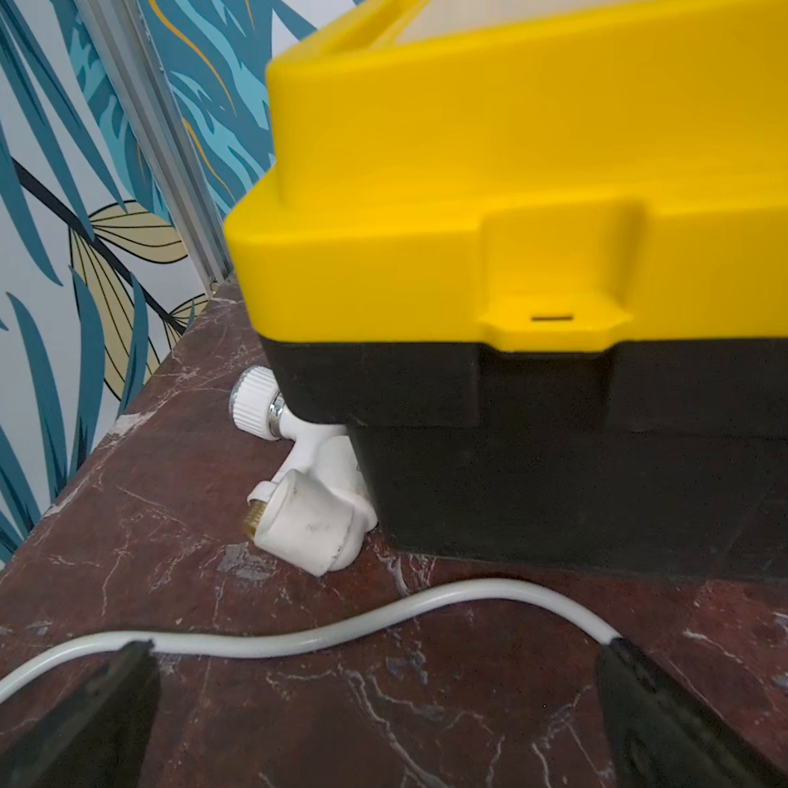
Relative to the camera, the white pipe fitting at pixel (310,518) sits at a depth of 18.6 centimetres.
For the fingers to line up with the white pipe fitting at pixel (310,518), the hand should shift 2.6 centimetres left.
